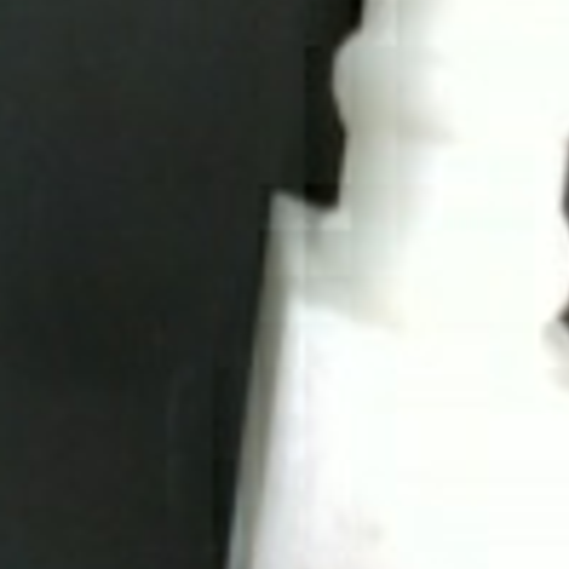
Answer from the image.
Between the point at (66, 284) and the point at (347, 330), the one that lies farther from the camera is the point at (66, 284).
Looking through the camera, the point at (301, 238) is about 3.4 inches away.
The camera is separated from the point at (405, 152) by 3.0 inches.
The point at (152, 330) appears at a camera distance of 4.0 inches.
